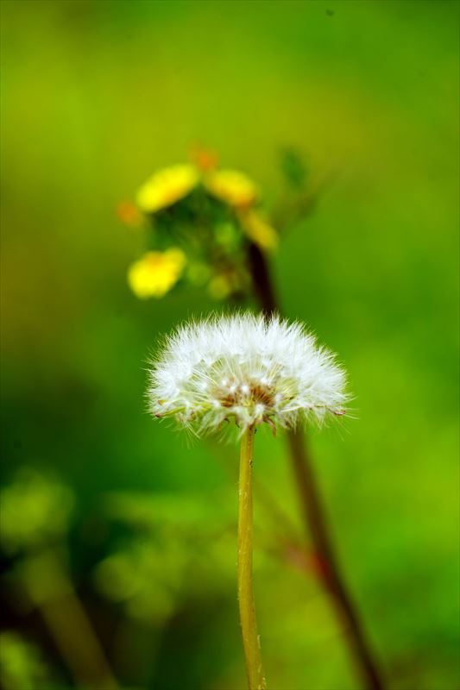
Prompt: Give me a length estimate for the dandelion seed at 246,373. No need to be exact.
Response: 4 centimetres

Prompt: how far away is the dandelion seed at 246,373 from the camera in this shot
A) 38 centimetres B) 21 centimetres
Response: B

